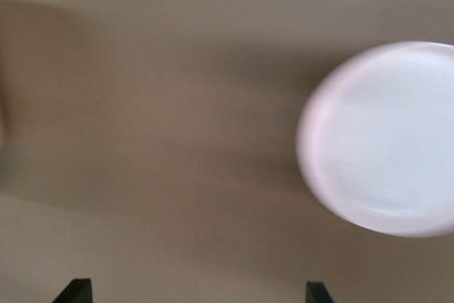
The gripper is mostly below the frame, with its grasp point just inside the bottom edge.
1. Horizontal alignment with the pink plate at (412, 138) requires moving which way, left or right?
right
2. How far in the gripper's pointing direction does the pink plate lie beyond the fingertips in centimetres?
18.9 cm
